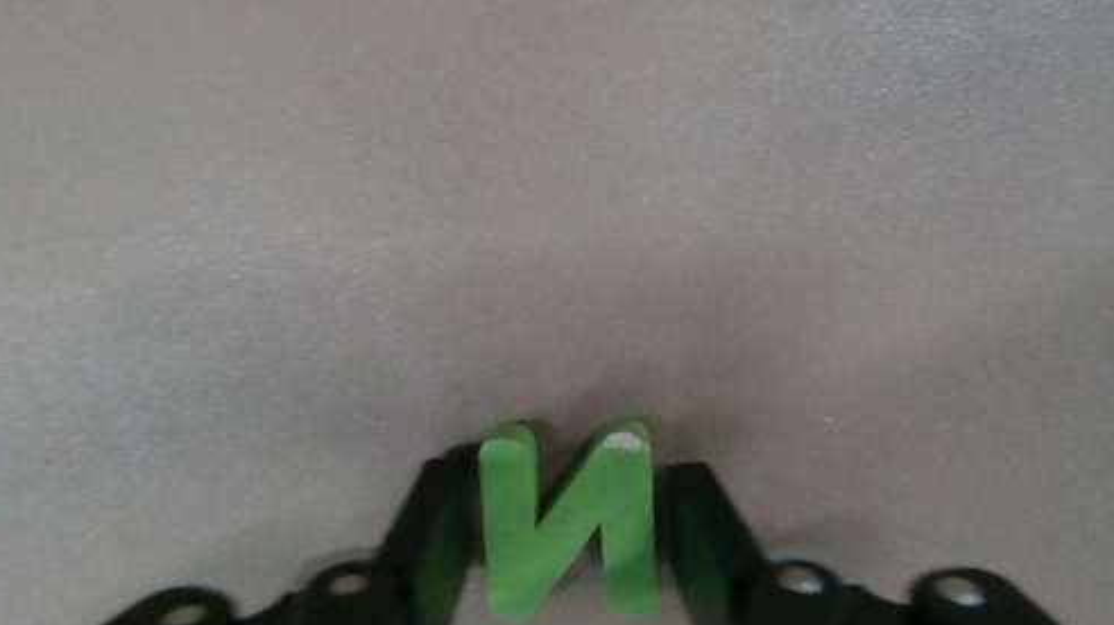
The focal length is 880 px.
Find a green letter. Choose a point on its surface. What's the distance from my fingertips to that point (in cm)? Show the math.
Where the fingertips would meet: at (572, 501), depth ≈ 16.4 cm
Green letter: at (607, 497), depth ≈ 14.7 cm
Forward = object depth - fingertip depth = 14.7 - 16.4 = -1.7 cm
Right of the fingertips ≈ 0.7 cm
Down from the fingertips ≈ -0.7 cm
Distance = √(forward² + right² + down²) = √((-1.7)² + 0.7² + (-0.7)²) = 2.0 cm
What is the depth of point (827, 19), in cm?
15.3
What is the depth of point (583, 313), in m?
0.156
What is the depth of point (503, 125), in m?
0.157
